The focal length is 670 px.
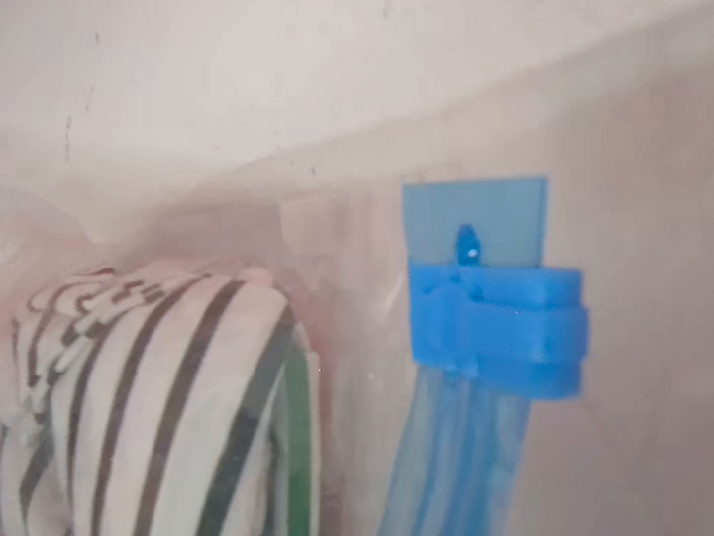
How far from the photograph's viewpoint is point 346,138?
184 mm

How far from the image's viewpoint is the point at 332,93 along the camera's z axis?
193 mm

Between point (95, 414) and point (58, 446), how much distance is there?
22 mm

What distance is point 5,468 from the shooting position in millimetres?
220

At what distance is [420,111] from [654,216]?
0.066 metres

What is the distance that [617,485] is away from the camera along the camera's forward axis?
116 mm

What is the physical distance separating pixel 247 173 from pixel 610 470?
145mm

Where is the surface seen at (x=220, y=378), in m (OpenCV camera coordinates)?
(-0.032, 0.025, 0.159)

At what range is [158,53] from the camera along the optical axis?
290 mm

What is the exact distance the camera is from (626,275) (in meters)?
0.120

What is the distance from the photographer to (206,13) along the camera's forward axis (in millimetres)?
262

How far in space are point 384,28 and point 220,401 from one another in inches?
3.94

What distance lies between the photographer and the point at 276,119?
0.694 ft

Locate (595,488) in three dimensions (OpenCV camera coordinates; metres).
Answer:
(0.044, 0.038, 0.119)

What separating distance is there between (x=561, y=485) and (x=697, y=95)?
0.231 ft

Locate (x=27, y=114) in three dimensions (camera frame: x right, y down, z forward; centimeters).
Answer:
(-19.9, -8.5, 41.7)

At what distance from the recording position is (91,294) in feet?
0.675

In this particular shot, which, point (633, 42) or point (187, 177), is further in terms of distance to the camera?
point (187, 177)

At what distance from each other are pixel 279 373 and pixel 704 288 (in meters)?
0.094
